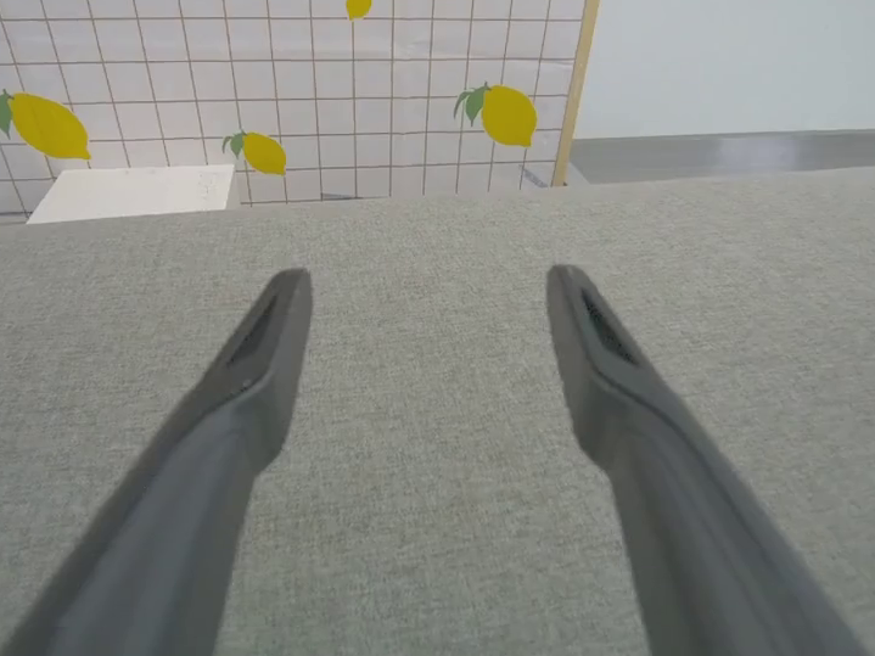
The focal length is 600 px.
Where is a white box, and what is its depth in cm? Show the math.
Pixel: (135, 191)
Endpoints: (43, 197), (233, 183)
Span in pixels = √((233 − 43)² + (197 − 183)²) = 191 px
Real span ≈ 23.0 cm
Depth = focal length × real span ÷ span in pixels = 600 × 23.0 ÷ 191 = 72.3 cm
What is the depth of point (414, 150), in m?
0.830
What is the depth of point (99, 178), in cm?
77.1
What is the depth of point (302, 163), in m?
0.816
